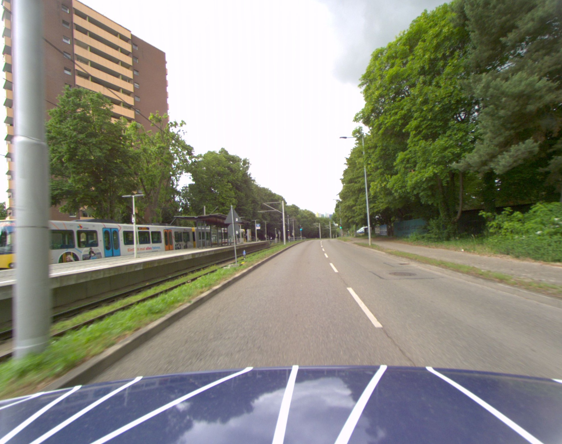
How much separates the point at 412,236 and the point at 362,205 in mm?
7242

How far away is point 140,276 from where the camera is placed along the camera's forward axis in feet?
43.8

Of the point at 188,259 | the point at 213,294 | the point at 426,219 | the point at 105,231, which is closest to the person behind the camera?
the point at 213,294

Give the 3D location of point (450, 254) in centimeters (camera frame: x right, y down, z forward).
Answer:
(863, 168, 1271)

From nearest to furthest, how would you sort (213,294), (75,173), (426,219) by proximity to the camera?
(213,294)
(426,219)
(75,173)

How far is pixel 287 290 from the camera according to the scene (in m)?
7.68

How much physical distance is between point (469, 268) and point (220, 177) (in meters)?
49.2

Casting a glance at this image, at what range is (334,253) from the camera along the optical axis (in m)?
18.6

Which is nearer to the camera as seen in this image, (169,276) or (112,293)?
(112,293)

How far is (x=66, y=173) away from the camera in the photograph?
28089 millimetres

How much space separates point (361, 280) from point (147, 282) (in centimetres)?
1066

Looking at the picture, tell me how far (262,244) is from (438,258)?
35.3 meters

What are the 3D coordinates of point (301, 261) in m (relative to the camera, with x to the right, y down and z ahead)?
(1.19, 2.32, 15.05)

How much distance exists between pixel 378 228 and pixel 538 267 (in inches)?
1416

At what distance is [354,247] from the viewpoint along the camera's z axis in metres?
24.9

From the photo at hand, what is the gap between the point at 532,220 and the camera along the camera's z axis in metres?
10.5

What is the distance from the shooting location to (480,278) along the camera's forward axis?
275 inches

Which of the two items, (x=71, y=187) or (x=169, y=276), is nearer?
(x=169, y=276)

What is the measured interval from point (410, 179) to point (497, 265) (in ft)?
24.1

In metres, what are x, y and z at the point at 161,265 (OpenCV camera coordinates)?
(-6.27, 2.32, 14.00)

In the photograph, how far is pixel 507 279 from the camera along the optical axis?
6724 mm

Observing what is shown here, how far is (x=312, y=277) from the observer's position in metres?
9.36
